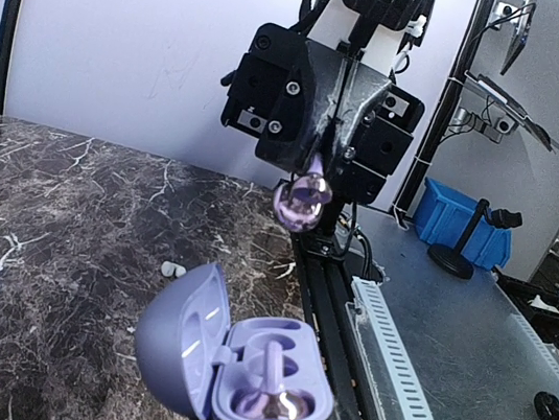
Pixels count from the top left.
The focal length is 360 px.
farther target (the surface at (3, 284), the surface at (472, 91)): The surface at (472, 91).
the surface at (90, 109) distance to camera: 70.6 cm.
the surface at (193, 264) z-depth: 40.6 cm.
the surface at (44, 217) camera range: 37.4 cm.
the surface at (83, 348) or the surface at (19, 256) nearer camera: The surface at (83, 348).
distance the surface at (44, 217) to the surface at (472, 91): 95.5 cm.
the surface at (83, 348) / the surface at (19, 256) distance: 13.9 cm.
